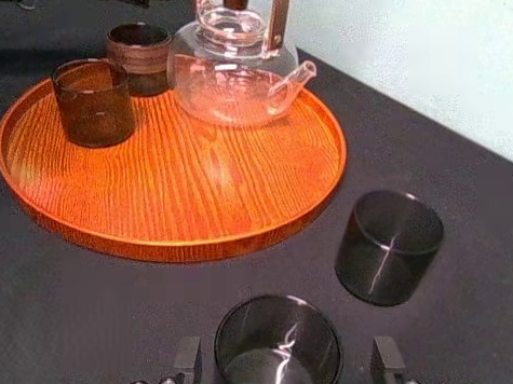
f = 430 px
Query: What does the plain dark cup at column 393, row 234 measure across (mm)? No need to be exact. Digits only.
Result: 60
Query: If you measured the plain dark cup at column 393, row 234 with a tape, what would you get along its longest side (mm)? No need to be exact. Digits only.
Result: 86
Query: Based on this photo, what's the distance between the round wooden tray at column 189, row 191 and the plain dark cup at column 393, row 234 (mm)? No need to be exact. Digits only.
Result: 177
